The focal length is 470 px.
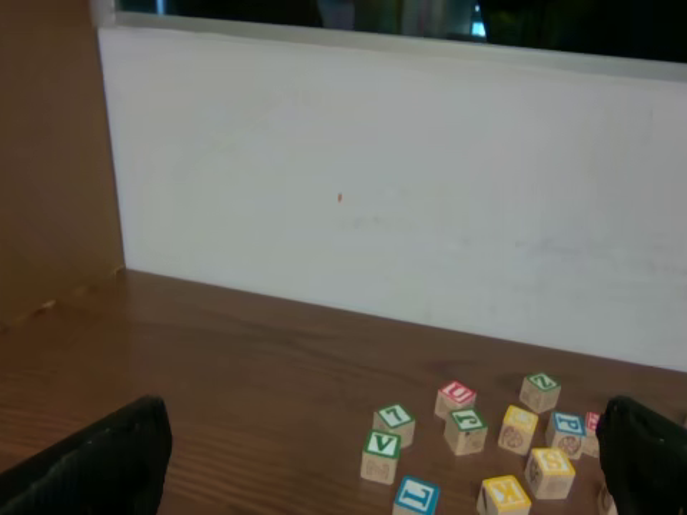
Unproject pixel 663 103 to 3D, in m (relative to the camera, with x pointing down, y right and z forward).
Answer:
(-0.174, 0.361, 0.494)

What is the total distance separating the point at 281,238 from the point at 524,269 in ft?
1.125

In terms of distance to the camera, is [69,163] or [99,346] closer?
[99,346]

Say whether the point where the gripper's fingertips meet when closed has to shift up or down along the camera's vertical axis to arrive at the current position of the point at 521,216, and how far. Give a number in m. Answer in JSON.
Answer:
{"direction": "up", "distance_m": 0.086}

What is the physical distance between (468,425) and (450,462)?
0.127ft

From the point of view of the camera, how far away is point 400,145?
59.2cm

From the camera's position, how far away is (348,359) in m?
0.576

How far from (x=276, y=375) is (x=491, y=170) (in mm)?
359

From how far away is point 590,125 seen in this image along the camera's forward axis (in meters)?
0.522

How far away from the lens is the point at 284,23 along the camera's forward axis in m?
0.609

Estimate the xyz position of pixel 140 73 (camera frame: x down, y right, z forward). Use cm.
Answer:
(-25.2, -27.6, 65.7)

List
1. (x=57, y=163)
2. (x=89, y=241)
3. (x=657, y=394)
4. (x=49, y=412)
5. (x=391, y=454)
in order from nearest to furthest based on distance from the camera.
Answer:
1. (x=391, y=454)
2. (x=49, y=412)
3. (x=657, y=394)
4. (x=57, y=163)
5. (x=89, y=241)

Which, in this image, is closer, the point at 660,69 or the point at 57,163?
the point at 660,69

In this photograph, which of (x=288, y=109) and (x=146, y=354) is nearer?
(x=146, y=354)

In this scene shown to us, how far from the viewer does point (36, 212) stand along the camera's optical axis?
0.616 m

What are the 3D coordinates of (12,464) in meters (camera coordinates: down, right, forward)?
(0.175, -0.279, 0.413)

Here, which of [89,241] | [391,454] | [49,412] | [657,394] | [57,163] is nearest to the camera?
[391,454]

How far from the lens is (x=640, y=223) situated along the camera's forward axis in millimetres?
542

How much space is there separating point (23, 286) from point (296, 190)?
0.365 meters

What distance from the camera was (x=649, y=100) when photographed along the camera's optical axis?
19.59 inches

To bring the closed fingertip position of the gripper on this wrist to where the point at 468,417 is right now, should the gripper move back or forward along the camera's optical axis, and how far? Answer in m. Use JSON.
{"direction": "forward", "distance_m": 0.352}

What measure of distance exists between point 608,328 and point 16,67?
79.6 centimetres

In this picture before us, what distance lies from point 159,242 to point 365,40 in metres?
0.433

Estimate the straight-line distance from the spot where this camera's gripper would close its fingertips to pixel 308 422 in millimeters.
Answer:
403

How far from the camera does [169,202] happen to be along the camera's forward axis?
2.350 ft

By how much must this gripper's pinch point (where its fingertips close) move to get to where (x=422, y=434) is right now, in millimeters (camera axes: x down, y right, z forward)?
(145, 74, 369)

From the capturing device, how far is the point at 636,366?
0.594m
